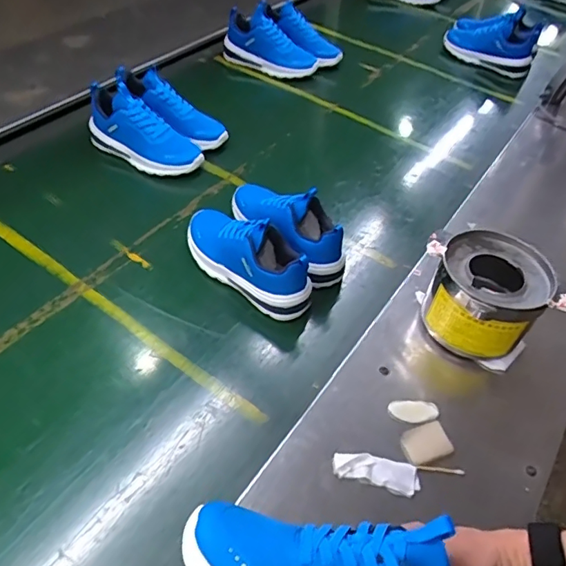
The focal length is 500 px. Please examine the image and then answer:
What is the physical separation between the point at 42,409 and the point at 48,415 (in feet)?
0.04

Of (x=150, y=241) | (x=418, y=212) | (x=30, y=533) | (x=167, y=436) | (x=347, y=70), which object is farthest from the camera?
(x=347, y=70)

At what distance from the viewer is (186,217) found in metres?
0.85

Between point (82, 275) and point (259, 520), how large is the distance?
0.50 metres

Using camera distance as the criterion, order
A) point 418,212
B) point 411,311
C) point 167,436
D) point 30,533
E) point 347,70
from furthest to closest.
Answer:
point 347,70, point 418,212, point 411,311, point 167,436, point 30,533

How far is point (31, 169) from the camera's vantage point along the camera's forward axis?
0.92m

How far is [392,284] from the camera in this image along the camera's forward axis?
78.5 cm

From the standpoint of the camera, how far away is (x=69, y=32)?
1121 mm

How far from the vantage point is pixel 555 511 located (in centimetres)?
123.4

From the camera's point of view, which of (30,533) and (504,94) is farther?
(504,94)

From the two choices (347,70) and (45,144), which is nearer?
(45,144)

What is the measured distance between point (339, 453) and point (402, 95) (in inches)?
37.03

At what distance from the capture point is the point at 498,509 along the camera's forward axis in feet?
1.81

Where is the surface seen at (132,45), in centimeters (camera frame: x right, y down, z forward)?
(-35.3, -55.9, 118.6)

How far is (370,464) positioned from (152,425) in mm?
260

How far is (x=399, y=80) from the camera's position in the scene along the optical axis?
4.045 ft

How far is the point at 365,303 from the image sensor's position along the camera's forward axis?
29.79 inches

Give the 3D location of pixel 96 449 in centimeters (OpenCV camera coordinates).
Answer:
(-21.4, 19.1, 57.9)

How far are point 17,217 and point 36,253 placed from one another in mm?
121

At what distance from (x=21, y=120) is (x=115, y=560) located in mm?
754

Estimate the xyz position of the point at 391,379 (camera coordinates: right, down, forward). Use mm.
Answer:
(138, 123, 642)

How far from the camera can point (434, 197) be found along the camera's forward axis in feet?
3.14

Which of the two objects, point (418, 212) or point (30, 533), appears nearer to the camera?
point (30, 533)
